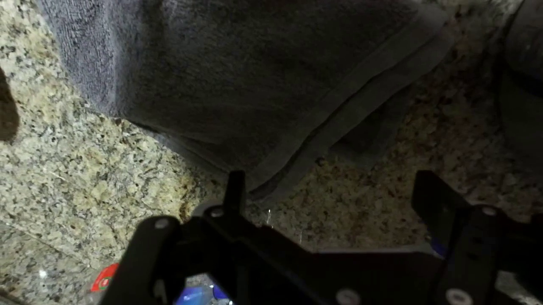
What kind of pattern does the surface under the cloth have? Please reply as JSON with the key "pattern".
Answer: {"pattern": "speckled"}
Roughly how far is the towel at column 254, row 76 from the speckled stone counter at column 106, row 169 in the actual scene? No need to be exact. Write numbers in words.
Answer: Twenty-three centimetres.
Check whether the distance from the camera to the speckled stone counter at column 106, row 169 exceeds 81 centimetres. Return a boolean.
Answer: False
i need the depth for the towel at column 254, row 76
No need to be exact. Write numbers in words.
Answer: Twenty-four centimetres.
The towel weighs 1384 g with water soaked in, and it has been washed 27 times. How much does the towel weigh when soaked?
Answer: 1384 g
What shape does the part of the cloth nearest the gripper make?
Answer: It comes to a pointed, roughly triangular corner.
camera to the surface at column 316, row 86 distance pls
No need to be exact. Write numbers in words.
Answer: Twenty-six centimetres.
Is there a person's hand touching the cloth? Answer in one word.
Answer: No
